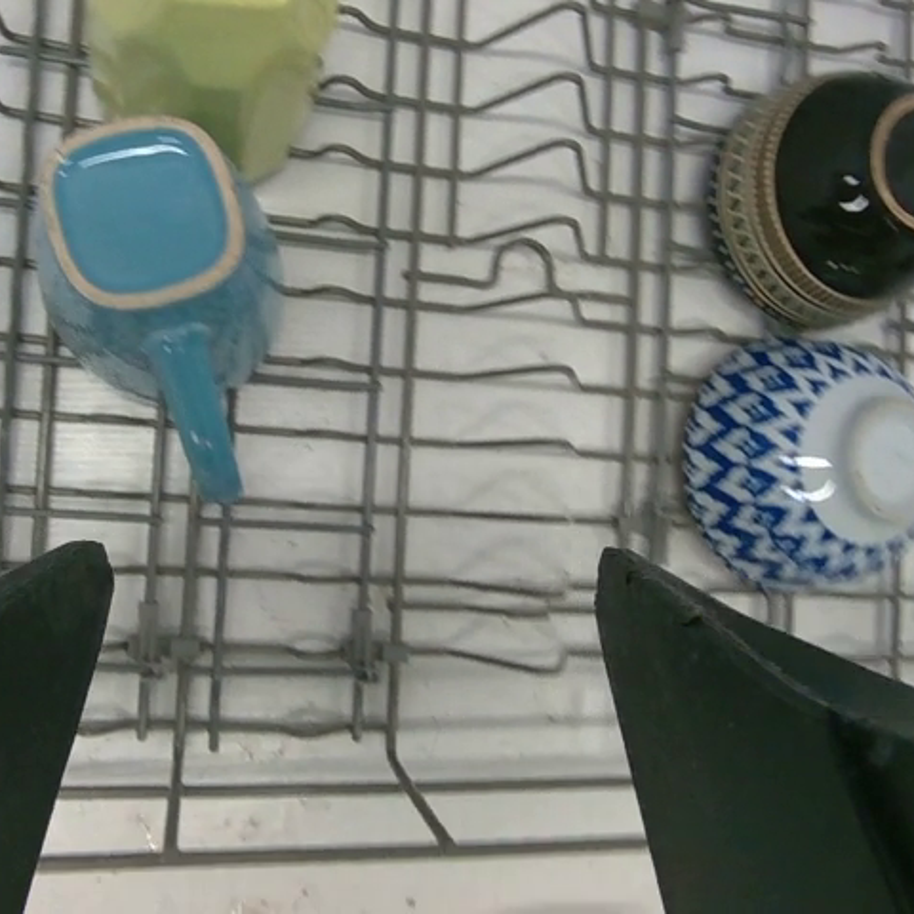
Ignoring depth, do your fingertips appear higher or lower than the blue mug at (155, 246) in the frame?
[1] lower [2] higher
[1]

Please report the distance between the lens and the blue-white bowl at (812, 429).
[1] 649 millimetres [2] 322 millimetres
[2]

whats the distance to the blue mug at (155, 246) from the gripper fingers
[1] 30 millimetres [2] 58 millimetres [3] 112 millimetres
[3]

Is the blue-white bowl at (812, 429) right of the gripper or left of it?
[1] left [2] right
[2]

